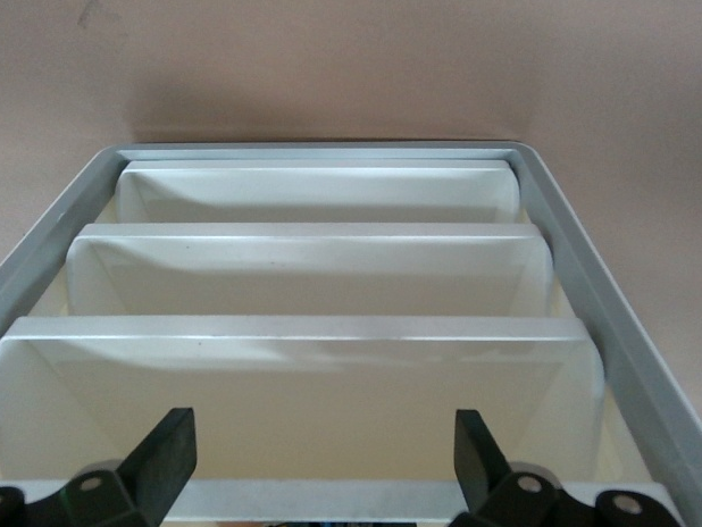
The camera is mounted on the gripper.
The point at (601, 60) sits 0.255 metres from the camera.
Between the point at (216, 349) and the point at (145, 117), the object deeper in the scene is the point at (145, 117).
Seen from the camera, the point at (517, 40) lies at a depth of 0.249 metres.
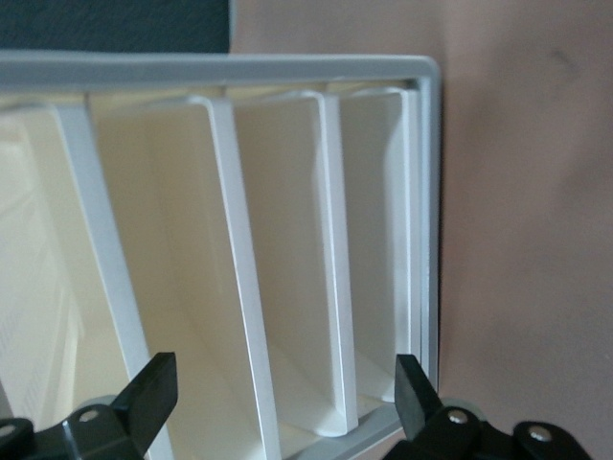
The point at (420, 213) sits 0.278 metres from the camera.
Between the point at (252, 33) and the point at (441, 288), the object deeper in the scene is the point at (252, 33).
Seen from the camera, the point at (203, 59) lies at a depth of 0.173 metres.
